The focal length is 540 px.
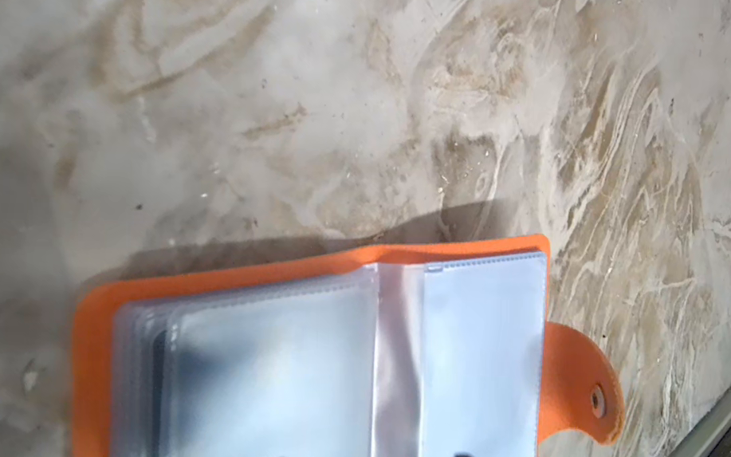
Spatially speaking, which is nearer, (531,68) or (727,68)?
(531,68)

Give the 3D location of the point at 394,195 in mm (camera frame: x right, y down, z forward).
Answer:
(9, -10, 160)

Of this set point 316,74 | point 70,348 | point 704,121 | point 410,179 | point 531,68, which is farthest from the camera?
point 704,121

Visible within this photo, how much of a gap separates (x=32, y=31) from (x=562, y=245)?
0.661 feet

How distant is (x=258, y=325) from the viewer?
4.58 inches

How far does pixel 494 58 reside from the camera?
0.185 meters

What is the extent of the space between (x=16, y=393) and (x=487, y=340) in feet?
0.364

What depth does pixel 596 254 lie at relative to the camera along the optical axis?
9.94 inches

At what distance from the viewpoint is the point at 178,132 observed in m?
0.115

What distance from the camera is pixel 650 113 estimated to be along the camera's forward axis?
0.278 m

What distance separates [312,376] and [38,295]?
0.057 m

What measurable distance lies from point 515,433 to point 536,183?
8.9 centimetres

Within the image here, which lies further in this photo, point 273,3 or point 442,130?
point 442,130

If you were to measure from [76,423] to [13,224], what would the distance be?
3.9 cm

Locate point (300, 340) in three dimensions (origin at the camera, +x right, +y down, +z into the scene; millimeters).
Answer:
(-14, 23, 121)

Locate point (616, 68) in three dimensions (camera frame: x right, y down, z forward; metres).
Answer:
(0.119, -0.071, 0.248)

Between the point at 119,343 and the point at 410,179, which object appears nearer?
the point at 119,343

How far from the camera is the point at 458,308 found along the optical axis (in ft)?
0.470

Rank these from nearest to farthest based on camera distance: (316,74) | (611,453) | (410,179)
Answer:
1. (316,74)
2. (410,179)
3. (611,453)

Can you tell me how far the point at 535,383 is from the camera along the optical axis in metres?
0.171

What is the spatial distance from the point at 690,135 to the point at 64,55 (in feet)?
1.113

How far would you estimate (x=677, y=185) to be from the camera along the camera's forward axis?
0.314 m

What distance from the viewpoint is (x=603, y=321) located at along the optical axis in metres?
0.264
